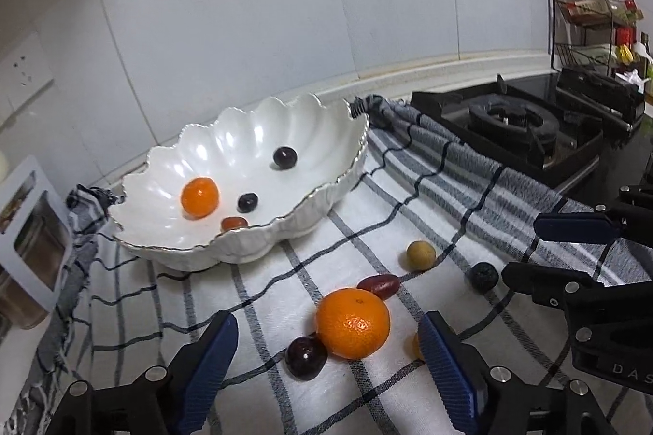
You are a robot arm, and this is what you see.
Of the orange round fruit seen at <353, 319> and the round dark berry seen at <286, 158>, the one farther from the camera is the round dark berry.
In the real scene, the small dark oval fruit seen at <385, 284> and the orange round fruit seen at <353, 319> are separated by 4.9 cm, point to point.
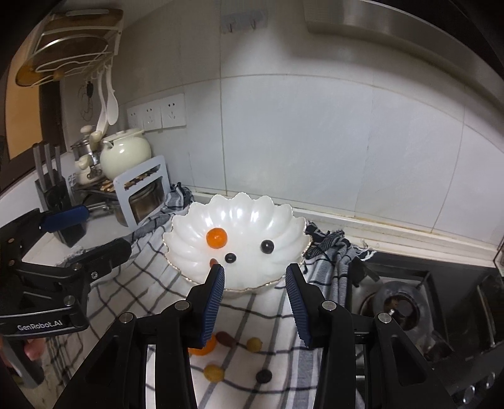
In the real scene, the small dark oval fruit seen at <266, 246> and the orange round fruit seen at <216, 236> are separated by 10.6 cm, point to point.
